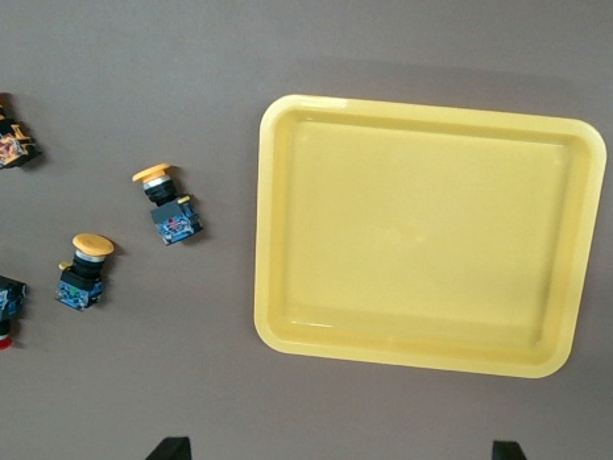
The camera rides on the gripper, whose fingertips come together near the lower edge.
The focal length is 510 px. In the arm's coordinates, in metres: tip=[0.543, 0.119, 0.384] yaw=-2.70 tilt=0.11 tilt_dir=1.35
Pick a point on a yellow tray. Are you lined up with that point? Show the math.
Yellow tray: pixel (429, 232)
Going straight down, the gripper lands at: (392, 250)
Offset right in the image ~ 0.039 m
Offset up in the image ~ 0.018 m
Image right, in the arm's axes = (cos(yaw), sin(yaw)) = (cos(-2.70), sin(-2.70)) = (-0.904, -0.427)
Image up, in the arm's axes = (-sin(yaw), cos(yaw)) = (0.427, -0.904)
Move = offset right * image right + offset up * image up = 0.039 * (-0.904, -0.427) + 0.018 * (0.427, -0.904) = (-0.028, -0.033) m
Target = tip + move = (0.543, 0.119) + (-0.028, -0.033) = (0.515, 0.086) m
Distance to move = sqrt((-0.028)**2 + (-0.033)**2) = 0.043 m
Lined up (within 0.02 m)? 0.043 >= 0.02, so no
